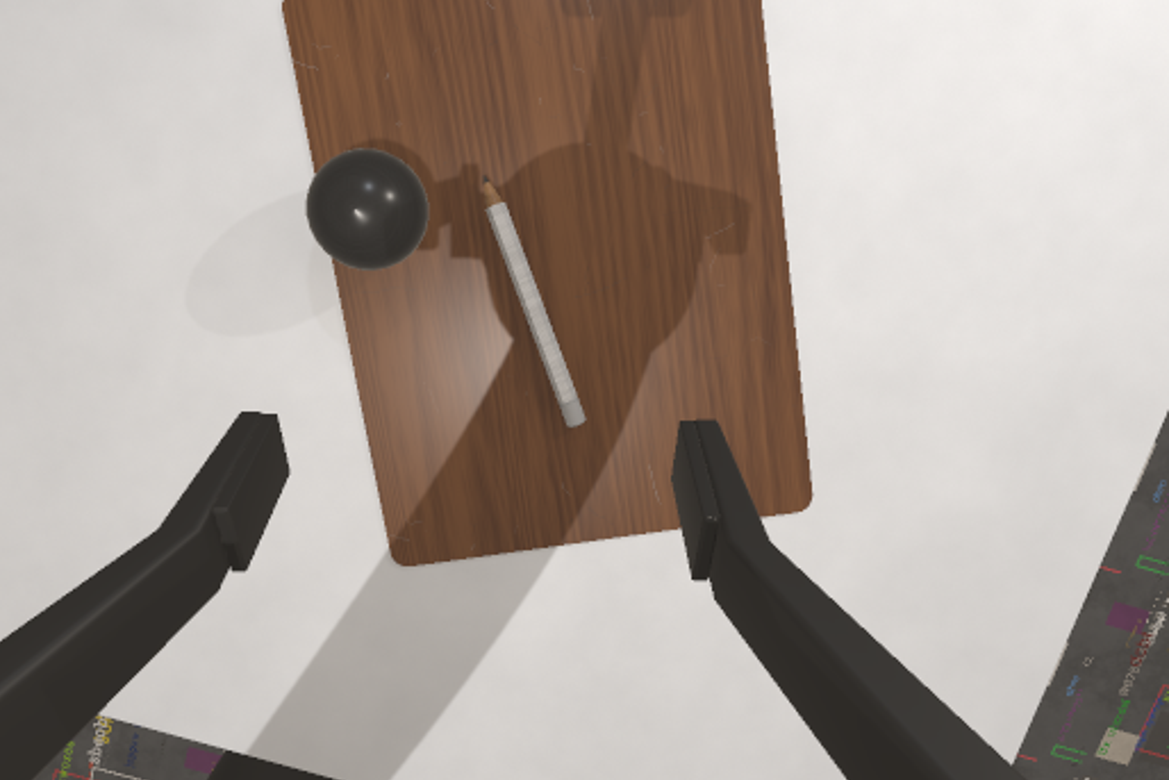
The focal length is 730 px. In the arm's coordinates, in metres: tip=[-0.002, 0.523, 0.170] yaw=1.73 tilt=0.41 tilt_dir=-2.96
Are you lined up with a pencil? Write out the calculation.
Pencil: pixel (533, 308)
Where the gripper would land: (527, 308)
Offset right in the picture ≈ 0.003 m
Offset up in the picture ≈ 0.001 m
Picture right, in the arm's axes = (cos(yaw), sin(yaw)) = (cos(1.73), sin(1.73)) = (-0.159, 0.987)
Picture up, in the arm's axes = (-sin(yaw), cos(yaw)) = (-0.987, -0.159)
Move = offset right × picture right + offset up × picture up = 0.003 × (-0.159, 0.987) + 0.001 × (-0.987, -0.159) = (-0.001, 0.003) m
Goal = tip + move = (-0.002, 0.523) + (-0.001, 0.003) = (-0.003, 0.526) m
Distance to move = √((-0.001)² + 0.003²) = 0.003 m
Lined up (within 0.02 m)? 0.003 < 0.02, so yes
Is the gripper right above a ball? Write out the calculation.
Ball: pixel (367, 210)
Where the gripper would land: (527, 308)
Offset right in the picture ≈ -0.070 m
Offset up in the picture ≈ 0.046 m
Picture right, in the arm's axes = (cos(yaw), sin(yaw)) = (cos(1.73), sin(1.73)) = (-0.159, 0.987)
Picture up, in the arm's axes = (-sin(yaw), cos(yaw)) = (-0.987, -0.159)
Move = offset right × picture right + offset up × picture up = -0.070 × (-0.159, 0.987) + 0.046 × (-0.987, -0.159) = (-0.034, -0.076) m
Goal = tip + move = (-0.002, 0.523) + (-0.034, -0.076) = (-0.036, 0.447) m
Distance to move = √((-0.034)² + (-0.076)²) = 0.083 m
Lined up (within 0.02 m)? 0.083 ≥ 0.02, so no
